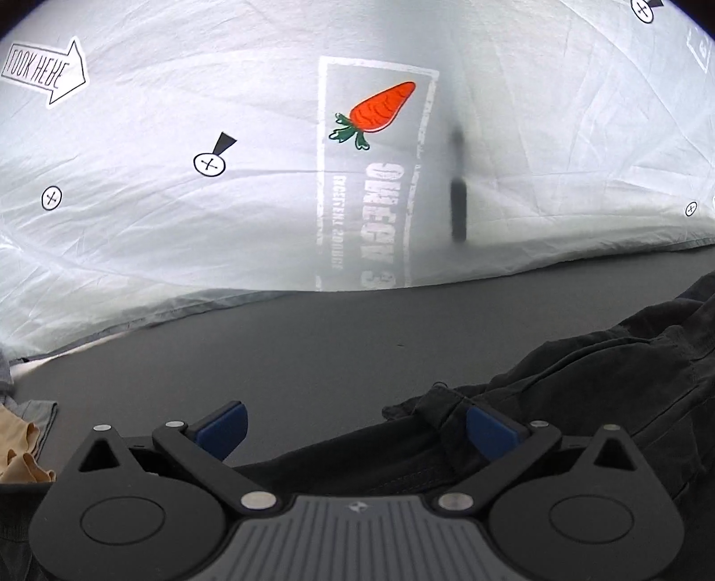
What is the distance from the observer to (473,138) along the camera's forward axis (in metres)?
0.213

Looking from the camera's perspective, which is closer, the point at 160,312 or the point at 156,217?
the point at 156,217

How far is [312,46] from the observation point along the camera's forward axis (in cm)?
16.2

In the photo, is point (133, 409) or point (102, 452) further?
point (133, 409)

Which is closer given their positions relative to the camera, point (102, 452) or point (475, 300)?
point (102, 452)

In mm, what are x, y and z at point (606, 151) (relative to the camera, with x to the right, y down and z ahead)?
(225, -157, 206)

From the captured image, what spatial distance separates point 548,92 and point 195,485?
30.5 cm

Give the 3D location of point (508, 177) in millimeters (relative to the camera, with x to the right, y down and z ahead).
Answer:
(126, -124, 238)

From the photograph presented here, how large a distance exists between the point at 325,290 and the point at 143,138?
0.213 meters

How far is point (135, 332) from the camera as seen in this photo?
1.069 feet

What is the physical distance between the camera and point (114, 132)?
18.4 centimetres

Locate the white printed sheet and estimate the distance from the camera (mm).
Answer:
(268, 224), 266 mm

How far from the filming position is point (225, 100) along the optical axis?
185 millimetres

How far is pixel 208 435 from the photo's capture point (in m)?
0.095

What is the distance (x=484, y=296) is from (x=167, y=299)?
31.4cm

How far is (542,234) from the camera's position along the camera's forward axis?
0.926ft

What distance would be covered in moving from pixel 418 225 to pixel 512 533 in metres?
0.262

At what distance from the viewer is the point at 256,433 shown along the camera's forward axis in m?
0.207

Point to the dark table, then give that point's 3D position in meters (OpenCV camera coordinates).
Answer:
(313,353), at (-0.033, 0.021, 0.255)
